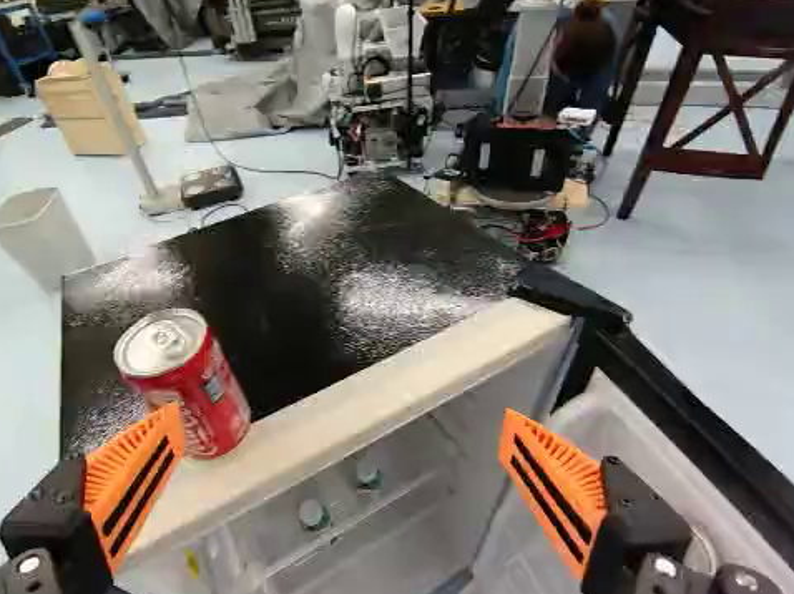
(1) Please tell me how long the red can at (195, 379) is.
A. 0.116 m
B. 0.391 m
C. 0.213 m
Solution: A
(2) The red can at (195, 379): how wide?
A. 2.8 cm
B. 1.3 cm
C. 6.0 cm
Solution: C
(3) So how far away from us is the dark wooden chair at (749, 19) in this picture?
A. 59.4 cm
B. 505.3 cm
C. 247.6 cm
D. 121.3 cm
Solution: D
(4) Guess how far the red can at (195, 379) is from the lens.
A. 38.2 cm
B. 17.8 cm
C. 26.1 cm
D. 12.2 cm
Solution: C
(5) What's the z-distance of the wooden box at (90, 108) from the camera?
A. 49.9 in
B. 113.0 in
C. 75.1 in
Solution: B
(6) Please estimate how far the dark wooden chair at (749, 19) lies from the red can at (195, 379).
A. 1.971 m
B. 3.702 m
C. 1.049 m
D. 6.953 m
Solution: A
